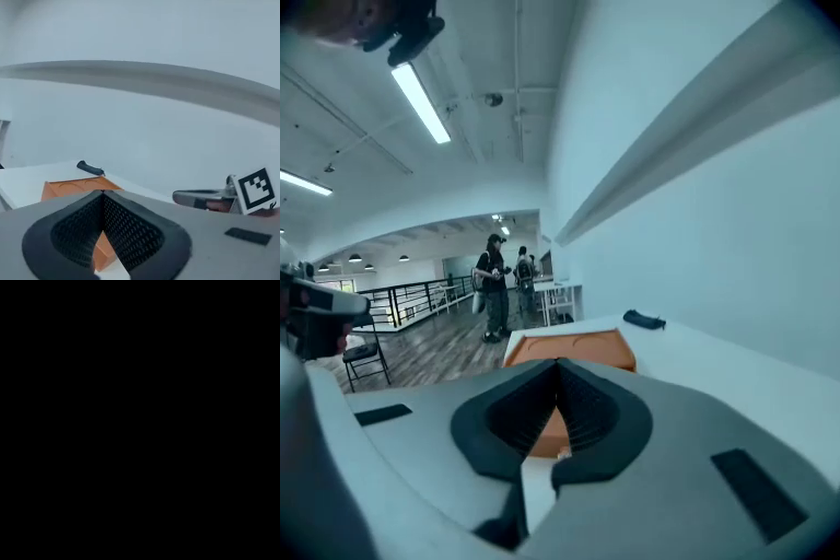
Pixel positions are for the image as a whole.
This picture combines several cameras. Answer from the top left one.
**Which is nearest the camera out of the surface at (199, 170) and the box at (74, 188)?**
the box at (74, 188)

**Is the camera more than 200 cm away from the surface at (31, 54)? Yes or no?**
No.

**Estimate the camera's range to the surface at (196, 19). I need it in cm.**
I'd estimate 72.4 cm.

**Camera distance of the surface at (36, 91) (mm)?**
It's about 1203 mm away.

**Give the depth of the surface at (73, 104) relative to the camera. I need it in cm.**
Close to 108.2 cm.

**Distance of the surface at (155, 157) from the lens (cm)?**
Estimated at 93.8 cm.

